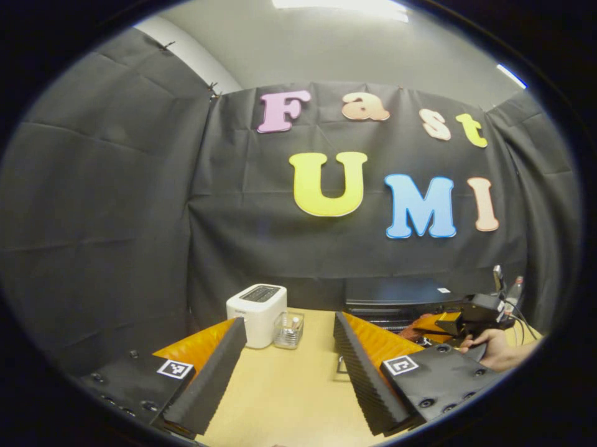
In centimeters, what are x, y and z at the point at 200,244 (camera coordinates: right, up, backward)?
(-48.6, -12.1, -90.1)

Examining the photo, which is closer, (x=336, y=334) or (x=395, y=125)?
(x=336, y=334)

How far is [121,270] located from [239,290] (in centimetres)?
56.6

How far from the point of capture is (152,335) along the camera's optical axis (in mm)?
549

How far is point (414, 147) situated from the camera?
2.763ft

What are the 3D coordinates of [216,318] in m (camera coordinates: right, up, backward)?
(-0.445, -0.599, -0.912)

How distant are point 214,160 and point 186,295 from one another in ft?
2.707

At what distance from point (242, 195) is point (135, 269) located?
0.623 meters

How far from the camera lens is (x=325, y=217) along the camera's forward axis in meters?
0.848

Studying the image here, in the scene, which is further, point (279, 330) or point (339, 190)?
point (339, 190)

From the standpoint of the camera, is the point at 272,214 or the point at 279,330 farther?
the point at 272,214

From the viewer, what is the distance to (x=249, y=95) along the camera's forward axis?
106.1 cm

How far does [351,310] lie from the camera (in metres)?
0.470

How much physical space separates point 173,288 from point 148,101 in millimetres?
1065

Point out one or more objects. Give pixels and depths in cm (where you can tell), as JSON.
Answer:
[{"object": "small clear glass jar", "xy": [288, 329]}, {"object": "white boxy toaster", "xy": [257, 305], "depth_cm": 49.3}]

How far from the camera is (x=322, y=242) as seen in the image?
0.847 m

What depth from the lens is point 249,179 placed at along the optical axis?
0.937 metres

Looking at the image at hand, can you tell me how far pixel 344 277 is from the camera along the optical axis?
82.3 cm
